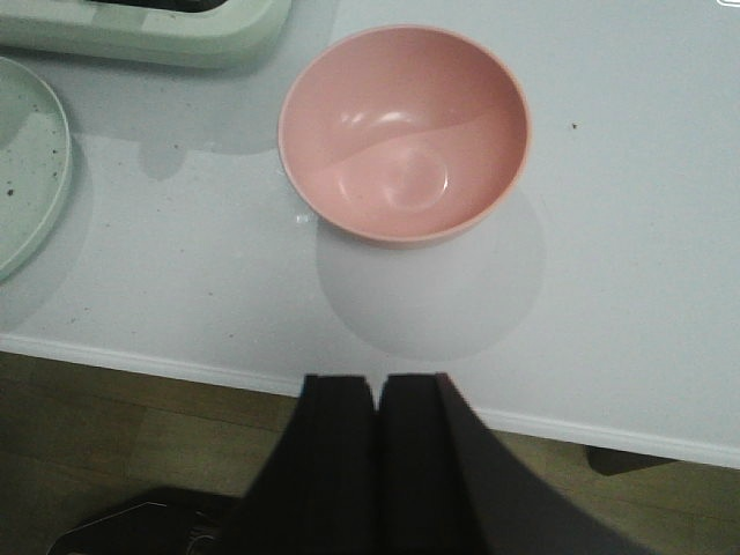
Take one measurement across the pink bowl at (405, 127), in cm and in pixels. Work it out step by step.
True size ≈ 13.2 cm
Edges: (323, 52), (485, 213)
Apparent size = √((485 - 323)² + (213 - 52)²) = 228 px
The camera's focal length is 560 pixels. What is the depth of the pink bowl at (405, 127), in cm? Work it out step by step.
Depth = focal length × true size / apparent size = 560 × 13.2 / 228 = 32.4 cm
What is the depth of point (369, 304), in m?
0.325
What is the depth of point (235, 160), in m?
0.365
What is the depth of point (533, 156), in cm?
35.7
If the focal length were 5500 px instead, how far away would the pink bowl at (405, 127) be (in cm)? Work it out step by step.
Depth = focal length × true size / apparent size = 5500 × 13.2 / 228 = 318.4 cm
